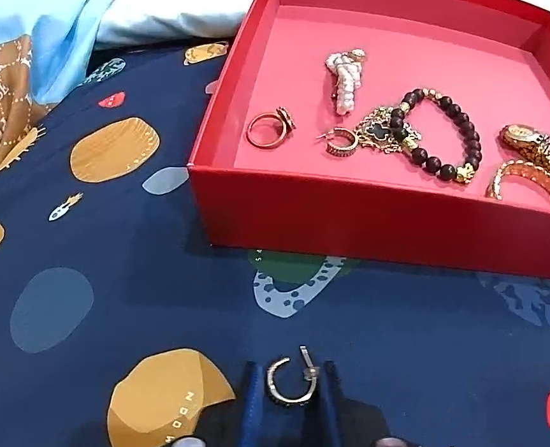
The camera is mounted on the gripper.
[request] Give the range difference of the spot at (92,120) relative to the spot at (467,215). [centimeters] A rough figure will do. Reply in plain English.
[reply] 12 cm more distance.
[request] What is the true 3D distance from the spot at (512,83) to the spot at (34,163) (centimeters)? A rough figure will do. Reply in plain English.
[reply] I'd say 34 cm.
[request] For this image, determine the depth of the spot at (301,410). [centimeters] A rough figure will do. Reply in plain English.
[reply] 12 cm, roughly.
[request] Who's farther from the camera here, the spot at (542,343) or the spot at (34,163)? Reply in plain English.
[reply] Looks like the spot at (34,163).
